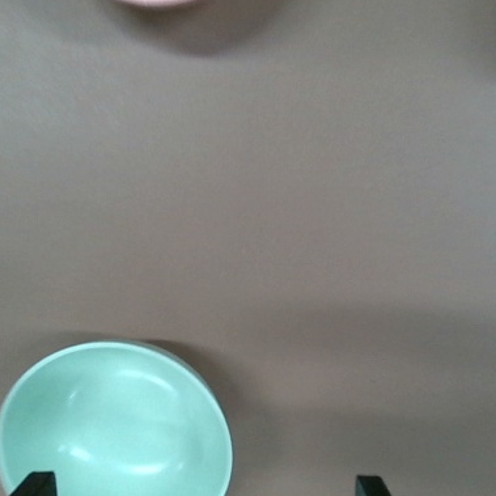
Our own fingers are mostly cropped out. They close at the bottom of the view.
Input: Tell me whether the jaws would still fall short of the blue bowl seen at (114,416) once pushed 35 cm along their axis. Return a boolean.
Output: False
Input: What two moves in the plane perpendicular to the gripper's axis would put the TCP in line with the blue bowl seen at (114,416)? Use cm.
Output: You'd move 7.2 cm to the left and 3.4 cm down.
